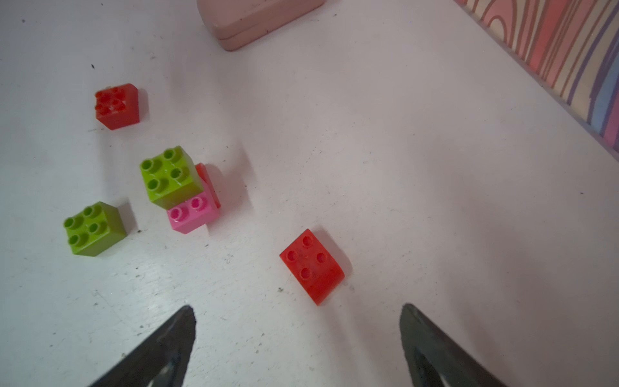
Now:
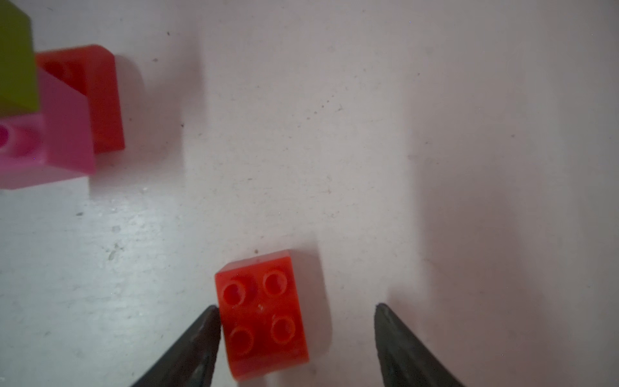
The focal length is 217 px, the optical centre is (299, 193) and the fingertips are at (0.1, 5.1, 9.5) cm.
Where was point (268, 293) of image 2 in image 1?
[306, 246]
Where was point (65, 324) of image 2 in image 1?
[213, 305]
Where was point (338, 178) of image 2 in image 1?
[331, 184]
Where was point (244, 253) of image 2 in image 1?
[294, 238]
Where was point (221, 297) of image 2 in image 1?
[286, 259]
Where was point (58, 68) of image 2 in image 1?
[199, 172]
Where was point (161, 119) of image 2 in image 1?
[234, 186]
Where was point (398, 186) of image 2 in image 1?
[364, 178]
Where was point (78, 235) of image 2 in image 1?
[208, 256]
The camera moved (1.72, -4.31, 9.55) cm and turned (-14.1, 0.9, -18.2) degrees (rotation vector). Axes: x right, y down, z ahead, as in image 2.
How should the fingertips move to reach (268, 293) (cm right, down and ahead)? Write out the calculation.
In image 1: (306, 246)
Lens distortion: small
Without the rotation = (306, 246) rotated by (14.1, -0.9, 18.2) degrees = (294, 191)
Parallax in y = 191 - 293 = -102 px
Pixels from centre = 191 - 193 = -2 px
Depth = (focal length * move down - pixels from centre * move ahead) / parallax = (217 * (-4.31) - (-2) * 9.55) / (-102) = (-935.27 - (-19.1)) / (-102) = -916.17 / (-102) = 9.0 cm
Right of the camera ~ -1.3 cm
Down from the camera ~ 3.9 cm
Offset = (right, down, depth) - fingertips = (-1.3, 3.9, 9.0) - (0.1, 5.1, 9.5) = (-1.4, -1.2, -0.5) cm
Between the fingers? maybe
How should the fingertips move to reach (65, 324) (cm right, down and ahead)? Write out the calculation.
In image 1: (213, 305)
Lens distortion: small
Without the rotation = (213, 305) rotated by (14.1, -0.9, 18.2) degrees = (195, 216)
Parallax in x = 195 - 65 = 130 px
Pixels from centre = 195 - 299 = -104 px
Depth = (focal length * move right - pixels from centre * move ahead) / parallax = (217 * 1.72 - (-104) * 9.55) / 130 = (373.24 - (-993.2)) / 130 = 1366.44 / 130 = 10.5 cm
Right of the camera ~ -11.4 cm
Down from the camera ~ 6.0 cm
Offset = (right, down, depth) - fingertips = (-11.4, 6.0, 10.5) - (0.1, 5.1, 9.5) = (-11.5, 0.9, 1.0) cm
Between the fingers? no
